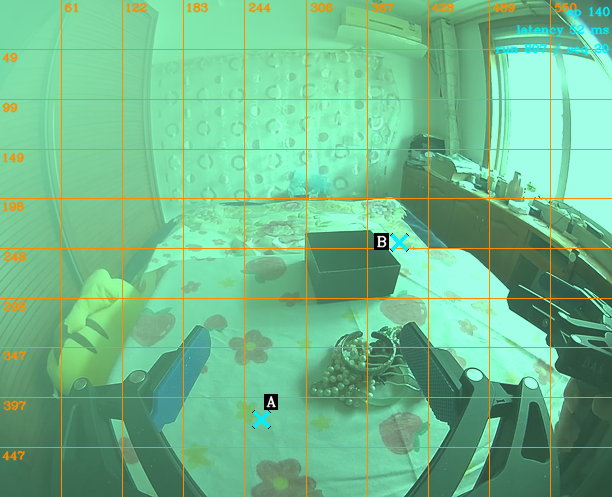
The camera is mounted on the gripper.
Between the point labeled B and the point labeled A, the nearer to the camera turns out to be the point labeled A.
